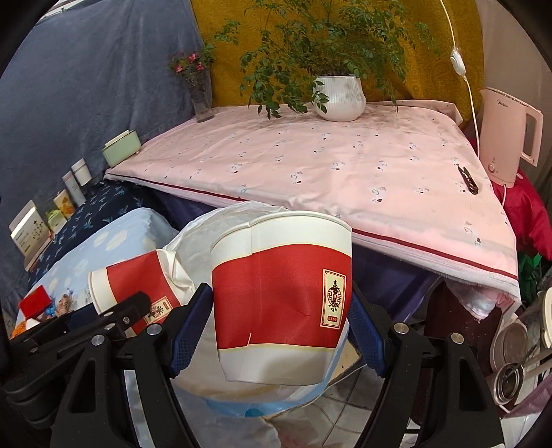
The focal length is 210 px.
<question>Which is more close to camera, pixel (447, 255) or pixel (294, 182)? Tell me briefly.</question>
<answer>Going with pixel (447, 255).</answer>
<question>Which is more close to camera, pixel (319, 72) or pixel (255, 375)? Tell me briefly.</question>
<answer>Going with pixel (255, 375).</answer>
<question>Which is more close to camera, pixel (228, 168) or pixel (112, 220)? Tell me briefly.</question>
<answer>Going with pixel (228, 168).</answer>
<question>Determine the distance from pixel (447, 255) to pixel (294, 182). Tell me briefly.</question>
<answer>About 22.9 centimetres.</answer>
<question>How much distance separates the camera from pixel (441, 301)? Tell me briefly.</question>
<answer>40.7 centimetres, roughly.</answer>
